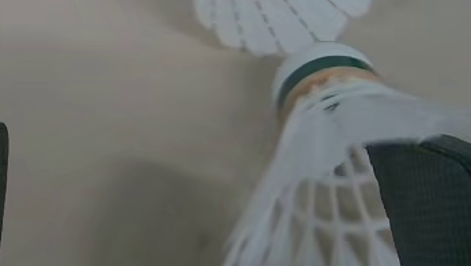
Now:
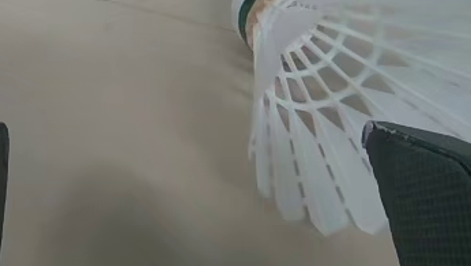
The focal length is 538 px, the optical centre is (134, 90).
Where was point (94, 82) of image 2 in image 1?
out of view
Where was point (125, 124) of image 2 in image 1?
[106, 8]
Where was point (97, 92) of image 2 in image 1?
out of view
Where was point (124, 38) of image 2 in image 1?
out of view
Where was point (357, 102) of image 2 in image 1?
out of view
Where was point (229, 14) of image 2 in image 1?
out of view
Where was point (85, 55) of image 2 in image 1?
out of view
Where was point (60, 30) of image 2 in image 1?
out of view
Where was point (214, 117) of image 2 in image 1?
out of view
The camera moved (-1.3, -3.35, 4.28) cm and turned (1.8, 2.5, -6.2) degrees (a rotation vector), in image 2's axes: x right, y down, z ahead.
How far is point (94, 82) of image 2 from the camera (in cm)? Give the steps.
In image 1: out of view, so can't triangulate
Depth by eye ≈ 15.9 cm
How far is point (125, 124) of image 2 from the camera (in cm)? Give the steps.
In image 1: (106, 8)
Lens distortion: small
Corrected for the turn = (106, 8) rotated by (-1.8, -2.5, 6.2) degrees = (91, 21)
Disparity in y = 21 − 124 = -103 px
Pixels from centre = 21 − 90 = -69 px
Depth = (focal length × move down − pixels from centre × move ahead) / disparity = (538 × (-3.35) − (-69) × 4.28) / (-103) = (-1802.3 − (-295.32)) / (-103) = -1506.98 / (-103) = 14.6 cm
